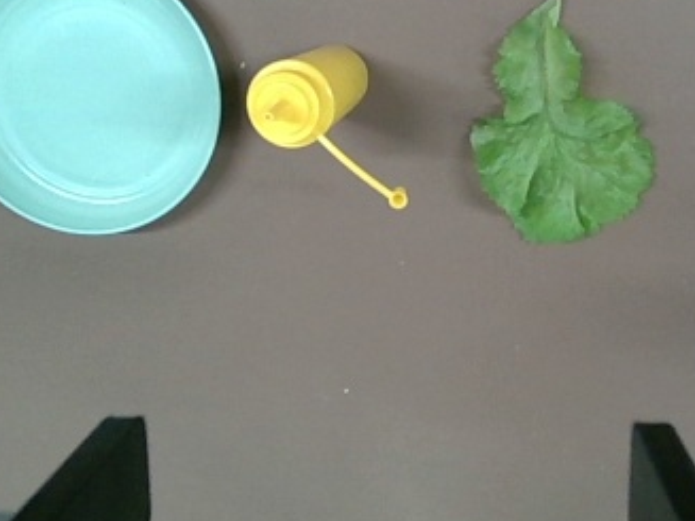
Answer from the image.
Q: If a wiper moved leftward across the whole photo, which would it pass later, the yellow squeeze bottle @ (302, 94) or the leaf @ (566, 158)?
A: The yellow squeeze bottle
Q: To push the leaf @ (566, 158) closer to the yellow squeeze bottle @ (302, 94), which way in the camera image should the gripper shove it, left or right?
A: Left
